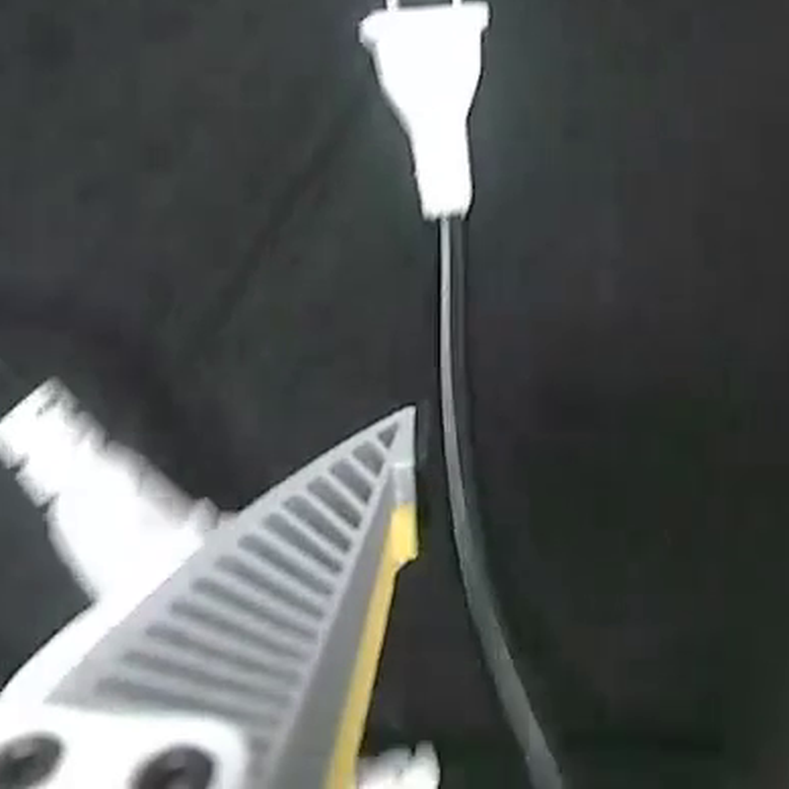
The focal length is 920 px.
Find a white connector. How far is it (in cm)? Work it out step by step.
Position in the image: (426, 47)
Edge pixels: (376, 68), (477, 77)
Size in pixels = √((477 − 376)² + (77 − 68)²) = 101 px
Real size ≈ 1.9 cm
Depth = focal length × real size / size in pixels = 920 × 1.9 / 101 = 17.3 cm
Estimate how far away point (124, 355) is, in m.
0.166
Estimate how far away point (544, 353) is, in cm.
18.3
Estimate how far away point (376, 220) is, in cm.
17.6
